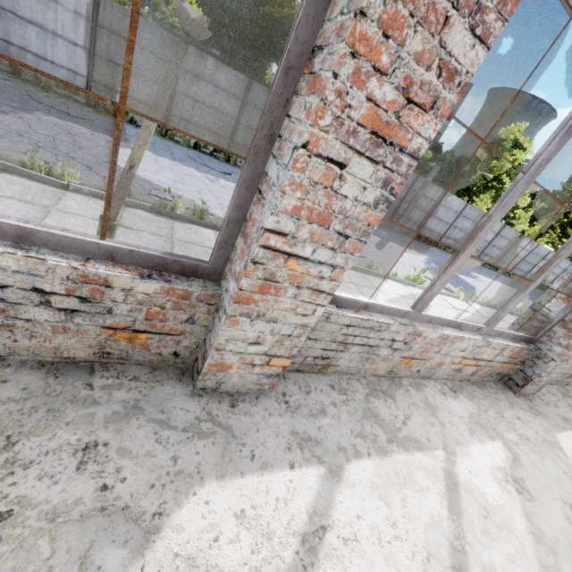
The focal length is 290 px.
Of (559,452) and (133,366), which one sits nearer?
(133,366)

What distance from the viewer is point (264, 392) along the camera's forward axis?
7.18 feet

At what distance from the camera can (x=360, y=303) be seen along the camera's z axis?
239 cm

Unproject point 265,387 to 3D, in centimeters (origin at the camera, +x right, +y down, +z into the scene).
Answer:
(-15, 77, 216)

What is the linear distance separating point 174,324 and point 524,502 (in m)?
3.22

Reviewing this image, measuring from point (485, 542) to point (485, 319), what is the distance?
11464 mm

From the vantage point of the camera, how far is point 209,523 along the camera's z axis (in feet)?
4.59

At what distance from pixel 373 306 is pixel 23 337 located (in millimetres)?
2358

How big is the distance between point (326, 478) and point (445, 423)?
167 cm

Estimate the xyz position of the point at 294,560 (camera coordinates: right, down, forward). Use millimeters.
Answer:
(42, 1369, 1425)

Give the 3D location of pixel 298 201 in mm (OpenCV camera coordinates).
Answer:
(56, -394, 1335)

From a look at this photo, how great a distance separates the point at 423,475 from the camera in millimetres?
2197

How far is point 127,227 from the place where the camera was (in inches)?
218

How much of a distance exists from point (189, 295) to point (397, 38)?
1532 mm

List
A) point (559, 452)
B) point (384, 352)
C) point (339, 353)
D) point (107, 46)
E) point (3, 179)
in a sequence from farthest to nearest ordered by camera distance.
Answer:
point (107, 46), point (3, 179), point (559, 452), point (384, 352), point (339, 353)

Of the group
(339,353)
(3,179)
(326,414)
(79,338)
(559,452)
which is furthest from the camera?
(3,179)

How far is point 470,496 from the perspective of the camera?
7.32 feet

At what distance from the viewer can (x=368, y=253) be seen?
11875mm

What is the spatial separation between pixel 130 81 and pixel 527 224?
37.5m

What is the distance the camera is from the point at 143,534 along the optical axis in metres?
1.27

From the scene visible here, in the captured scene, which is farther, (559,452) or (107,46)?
(107,46)

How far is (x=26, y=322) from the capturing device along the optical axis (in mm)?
1513

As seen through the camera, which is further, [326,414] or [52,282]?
[326,414]
